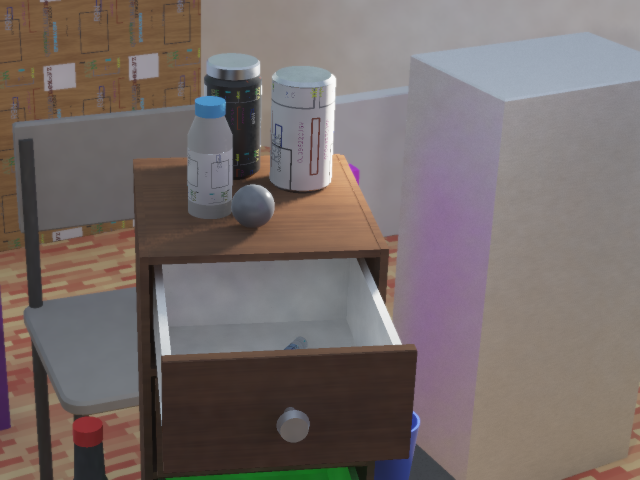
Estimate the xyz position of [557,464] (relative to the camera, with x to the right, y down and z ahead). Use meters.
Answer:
(0.534, 0.505, 2.873)

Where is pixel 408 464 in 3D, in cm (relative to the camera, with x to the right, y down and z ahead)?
(11.5, 29.2, 166.1)

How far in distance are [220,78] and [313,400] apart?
15.92 inches

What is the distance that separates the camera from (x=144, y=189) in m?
1.343

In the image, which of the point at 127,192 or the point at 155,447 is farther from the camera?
the point at 127,192

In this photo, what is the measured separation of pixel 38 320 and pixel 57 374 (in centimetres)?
21.9

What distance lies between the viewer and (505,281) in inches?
101.05

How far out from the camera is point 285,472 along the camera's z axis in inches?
58.98

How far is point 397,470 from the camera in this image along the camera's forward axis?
1.653 m

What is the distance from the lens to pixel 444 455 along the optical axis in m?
2.798

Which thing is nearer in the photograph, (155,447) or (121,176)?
(155,447)

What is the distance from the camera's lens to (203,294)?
1308 millimetres

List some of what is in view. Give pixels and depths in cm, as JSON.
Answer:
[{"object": "can", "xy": [302, 128], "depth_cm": 131.5}, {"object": "bottle", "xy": [210, 160], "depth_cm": 125.3}]

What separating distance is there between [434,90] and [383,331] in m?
1.481

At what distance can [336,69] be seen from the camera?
456.7 cm

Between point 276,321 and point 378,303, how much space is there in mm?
175

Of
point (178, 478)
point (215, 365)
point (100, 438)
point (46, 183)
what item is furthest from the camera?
point (46, 183)

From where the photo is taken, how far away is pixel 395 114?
3914 mm
